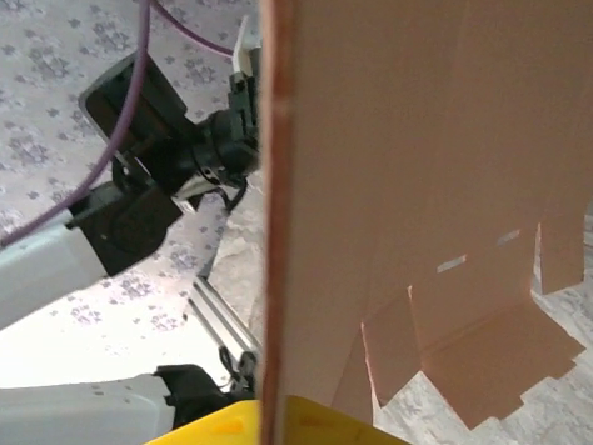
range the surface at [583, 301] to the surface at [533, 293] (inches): 1.3
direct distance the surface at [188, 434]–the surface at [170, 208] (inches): 13.1
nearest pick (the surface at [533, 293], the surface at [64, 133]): surface at [533, 293]
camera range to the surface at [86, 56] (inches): 24.5
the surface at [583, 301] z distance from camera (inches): 12.9
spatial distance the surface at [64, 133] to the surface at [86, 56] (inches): 4.1
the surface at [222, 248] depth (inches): 29.6
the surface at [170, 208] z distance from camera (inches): 15.5
